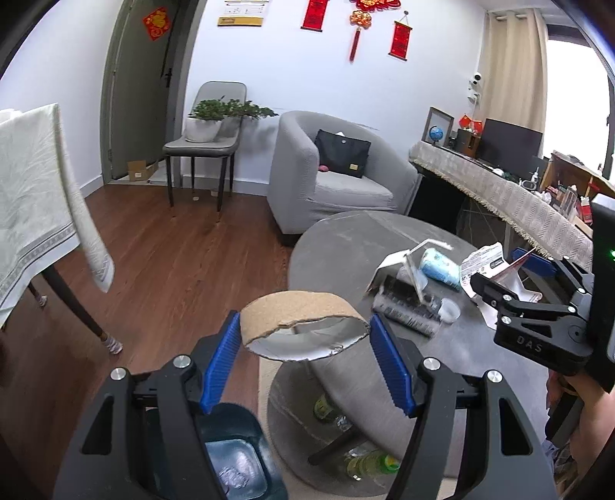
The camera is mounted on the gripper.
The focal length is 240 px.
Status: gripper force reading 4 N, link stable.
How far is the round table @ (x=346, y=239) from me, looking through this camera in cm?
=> 33.4 cm
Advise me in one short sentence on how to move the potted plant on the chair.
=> Hold the pot upright from its sides and avoid pulling on the leaves.
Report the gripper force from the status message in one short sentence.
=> The gripper force is 4 N.
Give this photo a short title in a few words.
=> Gripper holding a cardboard ring
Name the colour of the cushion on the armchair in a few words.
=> Black
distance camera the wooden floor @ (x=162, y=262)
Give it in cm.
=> 93.3 cm
